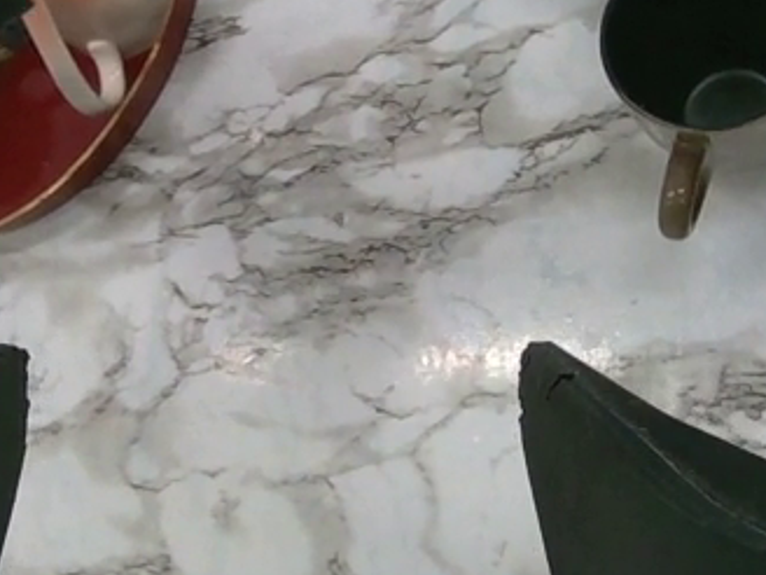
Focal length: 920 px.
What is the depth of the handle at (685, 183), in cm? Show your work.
True span ≈ 3.3 cm
Edges: (671, 239), (698, 135)
Apparent span = √((698 - 671)² + (239 - 135)²) = 107 px
Distance = focal length · true span / apparent span = 920 · 3.3 / 107 = 28.4 cm
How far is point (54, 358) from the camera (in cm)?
47.9
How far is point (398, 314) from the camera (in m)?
0.39
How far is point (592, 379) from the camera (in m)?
0.12
